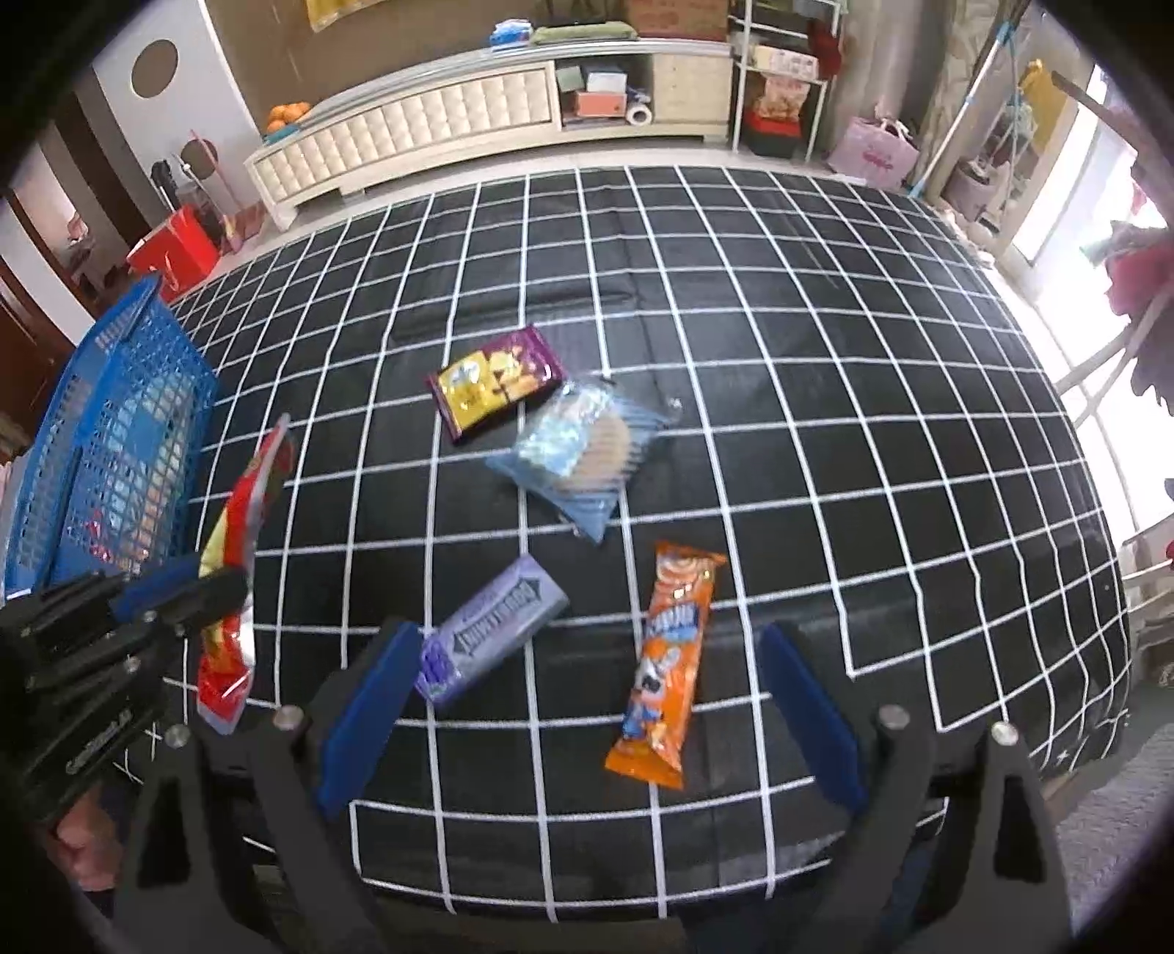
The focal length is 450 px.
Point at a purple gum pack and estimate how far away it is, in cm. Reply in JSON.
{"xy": [492, 635], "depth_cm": 18.5}
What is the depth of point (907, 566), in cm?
20.0
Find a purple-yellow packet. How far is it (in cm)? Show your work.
Pixel: (496, 382)
Edge pixels: (439, 410), (549, 348)
Apparent size = sqrt((549 - 439)**2 + (410 - 348)**2) = 126 px
Real size ~ 7.5 cm
Depth = focal length * real size / apparent size = 450 * 7.5 / 126 = 26.8 cm
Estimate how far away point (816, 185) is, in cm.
35.5
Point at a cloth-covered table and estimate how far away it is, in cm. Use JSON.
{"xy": [844, 368], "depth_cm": 25.3}
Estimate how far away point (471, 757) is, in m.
0.181
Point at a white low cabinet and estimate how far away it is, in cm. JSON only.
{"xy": [441, 125], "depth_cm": 104.8}
